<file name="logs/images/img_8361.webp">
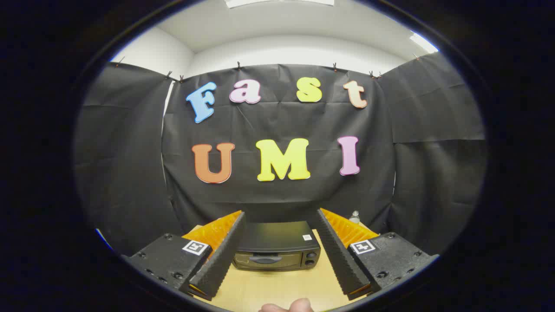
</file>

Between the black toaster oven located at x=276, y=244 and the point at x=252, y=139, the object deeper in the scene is the point at x=252, y=139.
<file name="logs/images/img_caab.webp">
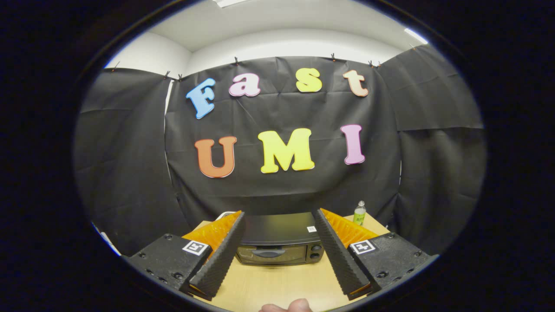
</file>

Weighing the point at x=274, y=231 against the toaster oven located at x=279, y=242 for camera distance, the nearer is the toaster oven located at x=279, y=242.
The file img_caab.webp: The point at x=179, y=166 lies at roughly 812 millimeters from the camera.
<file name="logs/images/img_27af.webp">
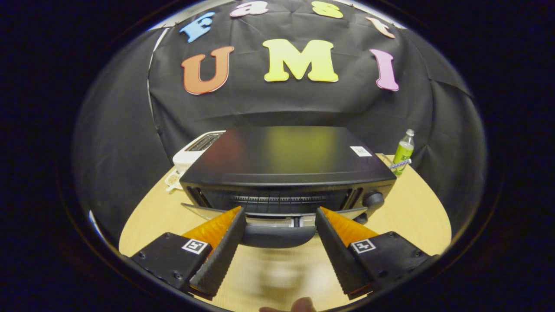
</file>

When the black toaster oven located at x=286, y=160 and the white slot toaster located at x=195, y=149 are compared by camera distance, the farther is the white slot toaster.
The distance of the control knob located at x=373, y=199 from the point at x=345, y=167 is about 73 millimeters.
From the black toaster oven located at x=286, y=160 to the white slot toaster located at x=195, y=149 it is 277 millimeters.
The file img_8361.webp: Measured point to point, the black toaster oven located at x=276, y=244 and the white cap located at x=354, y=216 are 458 millimeters apart.
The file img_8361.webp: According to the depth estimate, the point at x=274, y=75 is 865 millimeters from the camera.
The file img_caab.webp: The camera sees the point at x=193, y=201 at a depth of 838 millimeters.
